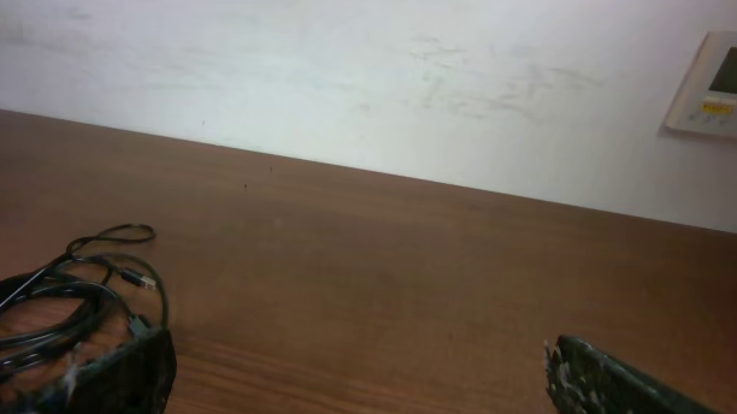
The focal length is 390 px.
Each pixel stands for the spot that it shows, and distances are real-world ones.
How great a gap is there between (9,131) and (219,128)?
322 millimetres

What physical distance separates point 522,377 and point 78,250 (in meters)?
0.421

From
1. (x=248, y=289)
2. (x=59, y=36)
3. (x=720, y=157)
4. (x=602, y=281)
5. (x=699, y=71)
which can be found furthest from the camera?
(x=59, y=36)

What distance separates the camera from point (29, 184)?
473 mm

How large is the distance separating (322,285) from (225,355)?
0.365 ft

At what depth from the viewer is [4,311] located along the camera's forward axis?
29.8cm

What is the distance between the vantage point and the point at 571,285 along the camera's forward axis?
0.425m

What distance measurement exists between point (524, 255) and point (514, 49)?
27.7 centimetres

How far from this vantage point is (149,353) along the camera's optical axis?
0.274 feet

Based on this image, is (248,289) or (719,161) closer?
(248,289)

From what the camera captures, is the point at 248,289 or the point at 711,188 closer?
the point at 248,289

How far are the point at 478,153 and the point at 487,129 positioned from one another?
3.9 centimetres

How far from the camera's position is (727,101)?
1.656 ft

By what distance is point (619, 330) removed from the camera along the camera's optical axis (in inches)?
14.61

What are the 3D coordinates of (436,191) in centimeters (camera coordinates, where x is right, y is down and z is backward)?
(10.3, -2.3, -59.5)

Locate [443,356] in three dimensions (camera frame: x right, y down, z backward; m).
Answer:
(0.061, 0.122, -0.318)

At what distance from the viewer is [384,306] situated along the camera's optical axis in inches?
14.25

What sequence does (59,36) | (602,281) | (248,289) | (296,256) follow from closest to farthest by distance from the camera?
(248,289) → (296,256) → (602,281) → (59,36)

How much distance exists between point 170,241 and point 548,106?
51.7 cm

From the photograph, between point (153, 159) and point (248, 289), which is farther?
point (153, 159)

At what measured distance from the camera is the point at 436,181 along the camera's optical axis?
628mm

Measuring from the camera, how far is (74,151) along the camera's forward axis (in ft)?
1.879

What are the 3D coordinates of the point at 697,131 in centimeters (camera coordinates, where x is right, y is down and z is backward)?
(44.8, -10.2, -52.9)
